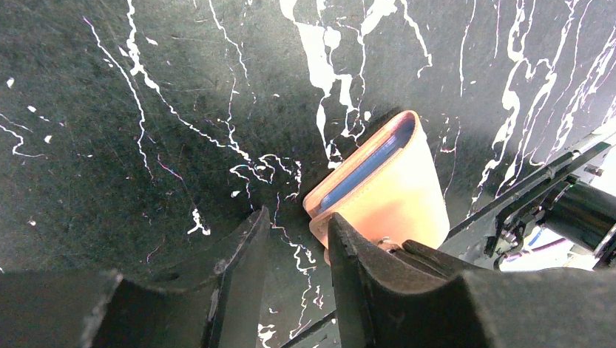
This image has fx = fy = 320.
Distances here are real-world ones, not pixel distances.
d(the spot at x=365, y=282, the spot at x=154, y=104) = 0.084 m.
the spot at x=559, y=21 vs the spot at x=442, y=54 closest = The spot at x=442, y=54.
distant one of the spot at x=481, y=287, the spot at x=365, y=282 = The spot at x=365, y=282.
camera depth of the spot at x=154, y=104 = 0.101 m.
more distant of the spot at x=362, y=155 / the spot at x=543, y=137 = The spot at x=543, y=137.
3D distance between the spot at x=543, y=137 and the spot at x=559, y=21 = 0.110 m.
